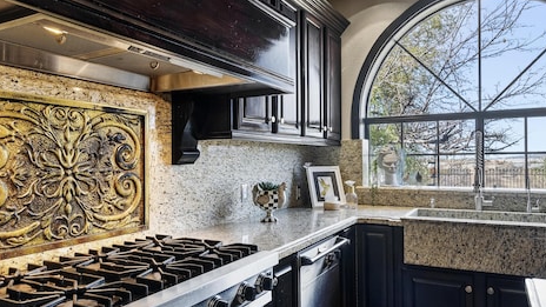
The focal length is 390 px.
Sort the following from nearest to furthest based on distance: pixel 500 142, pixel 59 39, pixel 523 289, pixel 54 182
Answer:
1. pixel 59 39
2. pixel 54 182
3. pixel 523 289
4. pixel 500 142

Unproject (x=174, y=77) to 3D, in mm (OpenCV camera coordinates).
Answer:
(-463, -360, 1874)

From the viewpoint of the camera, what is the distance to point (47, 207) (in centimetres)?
145

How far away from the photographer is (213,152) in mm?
2353

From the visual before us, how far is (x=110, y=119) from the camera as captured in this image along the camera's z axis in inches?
67.4

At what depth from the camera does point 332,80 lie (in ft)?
10.5

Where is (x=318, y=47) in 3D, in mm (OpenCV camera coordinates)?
(337, -782, 2932)

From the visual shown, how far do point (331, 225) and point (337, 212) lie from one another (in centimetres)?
61

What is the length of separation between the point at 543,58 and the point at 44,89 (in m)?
3.14

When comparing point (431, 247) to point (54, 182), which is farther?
point (431, 247)

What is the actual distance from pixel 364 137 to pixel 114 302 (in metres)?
2.74

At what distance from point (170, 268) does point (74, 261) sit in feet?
1.25

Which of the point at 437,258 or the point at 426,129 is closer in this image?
the point at 437,258

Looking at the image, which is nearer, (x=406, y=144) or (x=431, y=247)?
(x=431, y=247)

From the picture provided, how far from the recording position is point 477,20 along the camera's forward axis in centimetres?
306

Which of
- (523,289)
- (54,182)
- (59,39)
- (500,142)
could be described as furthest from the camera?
(500,142)

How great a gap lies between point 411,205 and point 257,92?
1.83m

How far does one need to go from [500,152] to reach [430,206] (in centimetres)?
66

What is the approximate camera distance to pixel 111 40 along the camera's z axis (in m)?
1.09

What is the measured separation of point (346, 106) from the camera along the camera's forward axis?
3414mm

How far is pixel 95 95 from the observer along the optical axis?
165 centimetres

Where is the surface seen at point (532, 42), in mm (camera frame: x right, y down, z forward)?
(1898, -807, 2874)

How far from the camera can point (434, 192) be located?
3.04m
